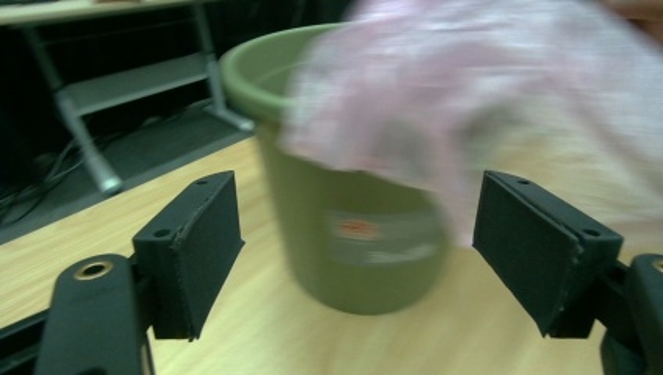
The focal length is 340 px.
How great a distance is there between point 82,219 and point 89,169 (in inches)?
60.45

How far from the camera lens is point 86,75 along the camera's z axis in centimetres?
169.1

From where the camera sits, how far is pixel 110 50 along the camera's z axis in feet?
5.657

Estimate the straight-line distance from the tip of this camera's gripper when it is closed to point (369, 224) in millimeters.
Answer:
110

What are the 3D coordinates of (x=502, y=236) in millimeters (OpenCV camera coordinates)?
(45, 13, 88)

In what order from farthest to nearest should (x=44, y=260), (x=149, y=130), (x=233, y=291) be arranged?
(x=149, y=130) > (x=44, y=260) > (x=233, y=291)

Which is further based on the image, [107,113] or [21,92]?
[107,113]

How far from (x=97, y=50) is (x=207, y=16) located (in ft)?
1.984

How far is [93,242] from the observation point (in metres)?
0.373

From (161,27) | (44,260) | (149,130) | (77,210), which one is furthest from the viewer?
(149,130)

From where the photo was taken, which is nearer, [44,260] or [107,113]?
[44,260]

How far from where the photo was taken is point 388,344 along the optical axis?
275 millimetres

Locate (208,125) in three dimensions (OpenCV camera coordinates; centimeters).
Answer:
(-73.7, -37.2, 203.2)

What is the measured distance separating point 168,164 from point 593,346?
5.796 ft

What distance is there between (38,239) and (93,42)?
5.629ft

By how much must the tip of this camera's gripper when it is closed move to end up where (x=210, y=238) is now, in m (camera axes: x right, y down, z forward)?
(-0.039, 0.005, -0.031)

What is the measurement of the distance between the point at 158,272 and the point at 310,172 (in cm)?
14.3

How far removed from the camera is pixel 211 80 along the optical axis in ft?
6.611

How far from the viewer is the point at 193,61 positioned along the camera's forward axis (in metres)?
1.952

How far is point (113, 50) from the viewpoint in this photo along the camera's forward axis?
5.682ft

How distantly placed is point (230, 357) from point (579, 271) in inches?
10.50

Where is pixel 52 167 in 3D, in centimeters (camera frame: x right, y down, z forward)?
(-135.3, -9.6, 163.0)

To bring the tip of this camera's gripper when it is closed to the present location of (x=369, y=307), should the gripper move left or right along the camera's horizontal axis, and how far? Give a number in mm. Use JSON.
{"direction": "right", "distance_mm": 23}

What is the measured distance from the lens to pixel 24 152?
4.261 ft

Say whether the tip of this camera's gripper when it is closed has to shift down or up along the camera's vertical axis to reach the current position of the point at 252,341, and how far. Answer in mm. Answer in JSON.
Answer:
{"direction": "down", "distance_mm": 119}

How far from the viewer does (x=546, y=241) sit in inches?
2.85

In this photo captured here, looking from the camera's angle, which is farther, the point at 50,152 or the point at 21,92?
the point at 50,152
